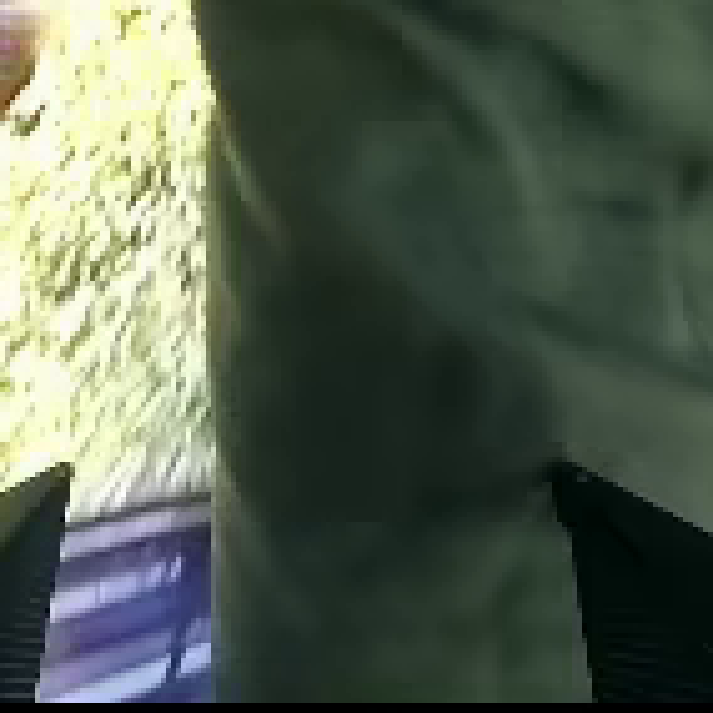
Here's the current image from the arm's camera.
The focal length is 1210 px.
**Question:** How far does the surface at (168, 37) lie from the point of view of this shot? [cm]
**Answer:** 17.6 centimeters.

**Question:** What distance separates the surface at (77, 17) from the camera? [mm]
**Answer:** 165 millimeters.

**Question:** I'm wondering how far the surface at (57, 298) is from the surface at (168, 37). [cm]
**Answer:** 4.2 centimeters.

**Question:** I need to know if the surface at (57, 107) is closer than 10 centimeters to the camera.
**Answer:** No.

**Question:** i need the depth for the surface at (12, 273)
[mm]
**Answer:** 166 millimeters.

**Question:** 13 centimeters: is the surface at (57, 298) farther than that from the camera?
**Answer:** Yes.

